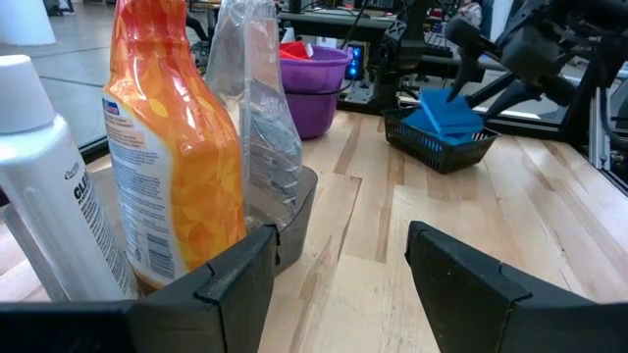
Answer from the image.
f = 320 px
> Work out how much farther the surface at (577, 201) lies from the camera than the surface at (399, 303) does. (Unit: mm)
161 mm
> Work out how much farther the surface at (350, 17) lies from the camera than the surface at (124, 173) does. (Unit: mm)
917 mm
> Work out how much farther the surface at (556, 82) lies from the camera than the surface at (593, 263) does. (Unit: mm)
74 mm
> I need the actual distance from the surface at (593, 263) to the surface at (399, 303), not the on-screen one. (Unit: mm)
219 mm
